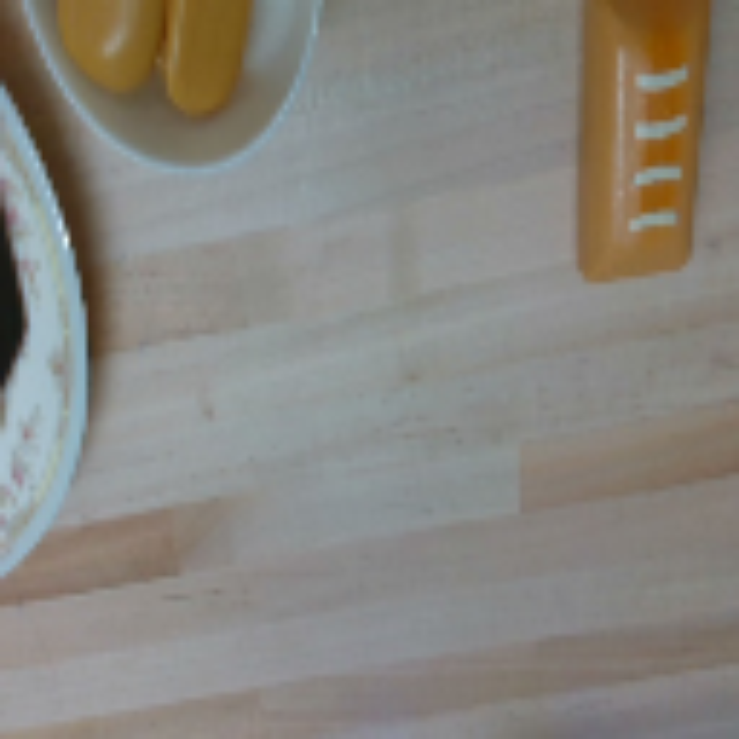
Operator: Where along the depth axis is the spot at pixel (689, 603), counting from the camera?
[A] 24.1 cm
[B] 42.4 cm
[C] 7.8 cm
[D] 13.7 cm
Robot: B
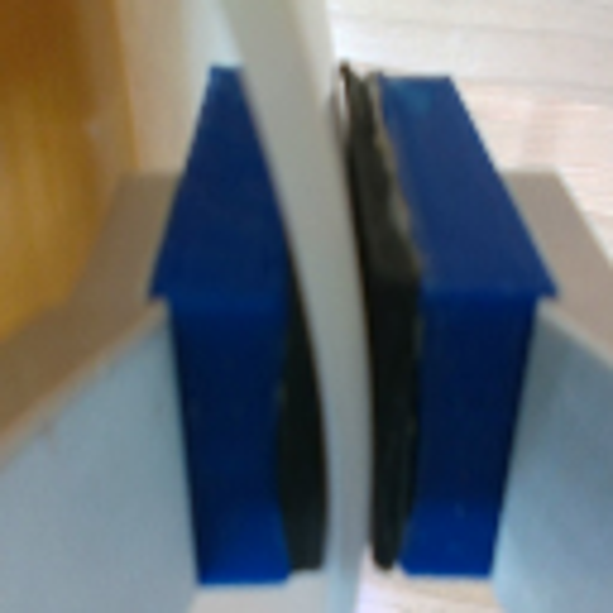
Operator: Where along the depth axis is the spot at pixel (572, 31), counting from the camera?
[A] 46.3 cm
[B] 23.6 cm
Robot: B
